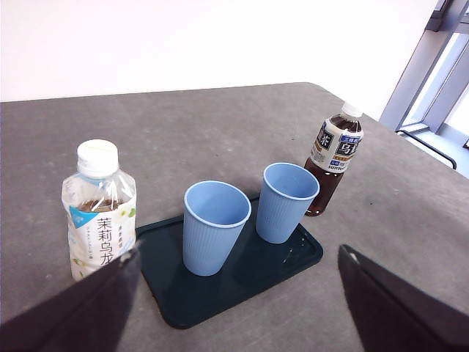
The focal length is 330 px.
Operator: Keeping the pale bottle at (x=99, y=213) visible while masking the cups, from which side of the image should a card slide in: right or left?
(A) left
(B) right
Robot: B
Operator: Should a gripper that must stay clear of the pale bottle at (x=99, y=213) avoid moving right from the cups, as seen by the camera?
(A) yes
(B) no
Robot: B
